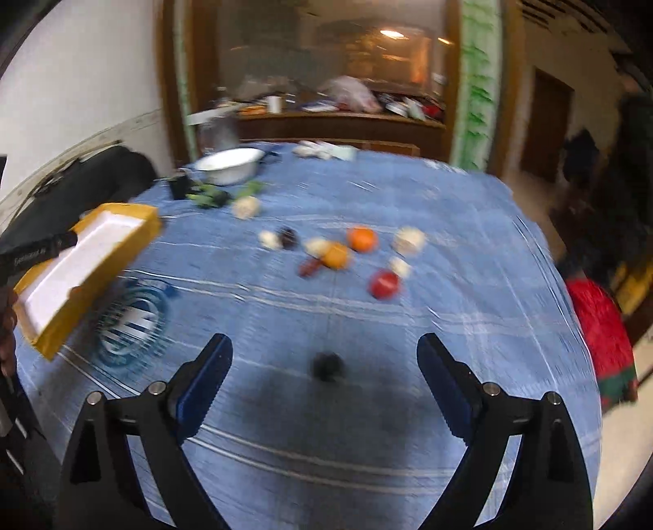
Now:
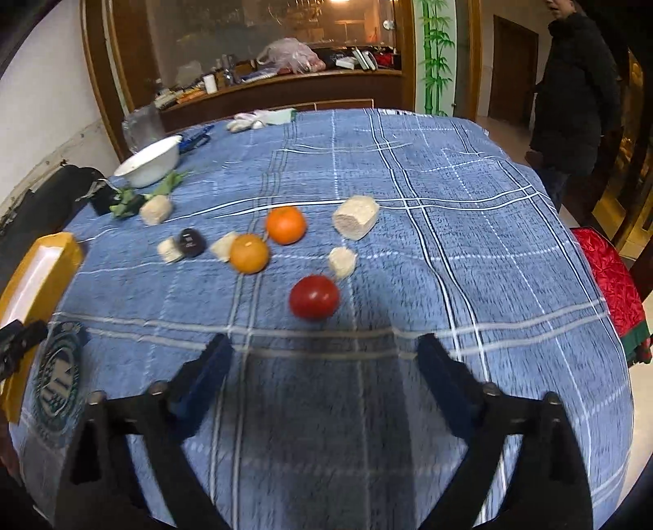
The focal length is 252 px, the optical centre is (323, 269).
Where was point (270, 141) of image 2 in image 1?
[338, 173]
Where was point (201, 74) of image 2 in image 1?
[265, 93]
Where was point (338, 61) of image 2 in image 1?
[389, 105]
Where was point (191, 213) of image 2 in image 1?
[277, 216]
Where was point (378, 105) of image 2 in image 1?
[422, 154]
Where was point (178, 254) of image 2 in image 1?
[278, 245]
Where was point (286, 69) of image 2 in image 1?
[344, 105]
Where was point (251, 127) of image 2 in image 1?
[318, 156]
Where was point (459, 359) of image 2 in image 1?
[470, 334]
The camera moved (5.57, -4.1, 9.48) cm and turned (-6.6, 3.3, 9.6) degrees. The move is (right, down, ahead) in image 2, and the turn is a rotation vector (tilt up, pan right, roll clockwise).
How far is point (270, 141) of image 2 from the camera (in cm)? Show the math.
In image 1: (338, 173)
Lens distortion: too large to triangulate
Depth ≈ 39.4 cm
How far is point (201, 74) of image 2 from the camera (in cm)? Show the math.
In image 1: (265, 93)
Lens distortion: too large to triangulate
Depth ≈ 80.1 cm
